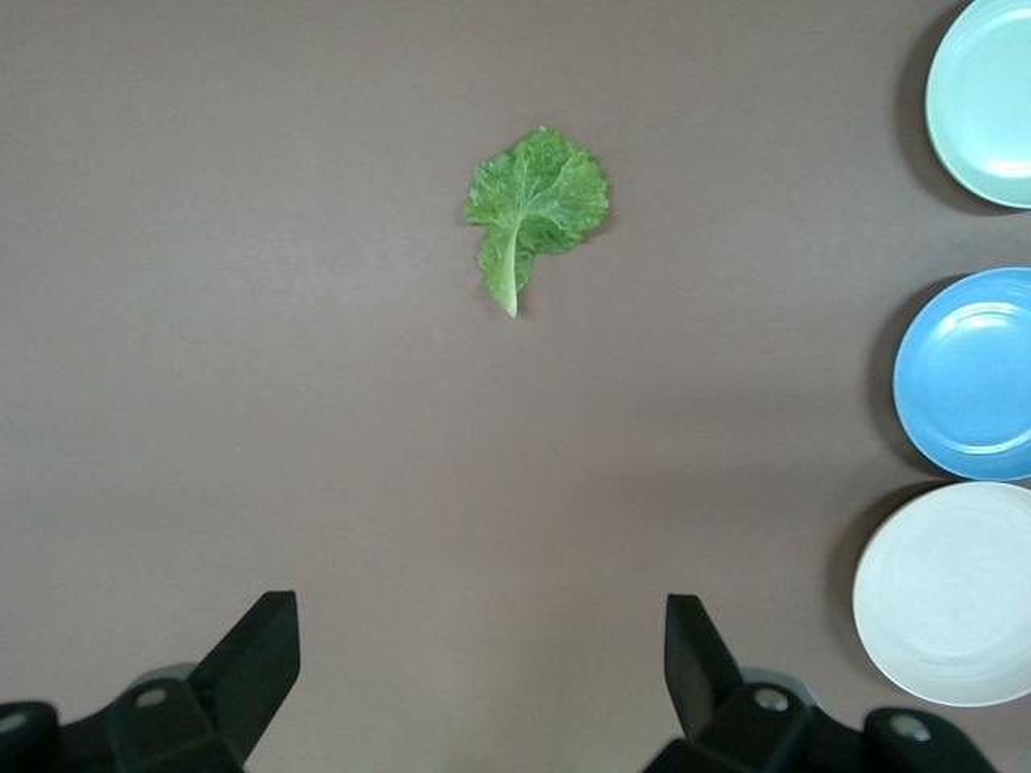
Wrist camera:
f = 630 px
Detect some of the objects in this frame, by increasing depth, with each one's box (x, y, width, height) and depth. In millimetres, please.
mint green plate: [925, 0, 106, 208]; 551 mm
green lettuce leaf: [464, 127, 145, 190]; 567 mm
blue plate: [894, 267, 137, 215]; 578 mm
white plate: [854, 482, 177, 225]; 604 mm

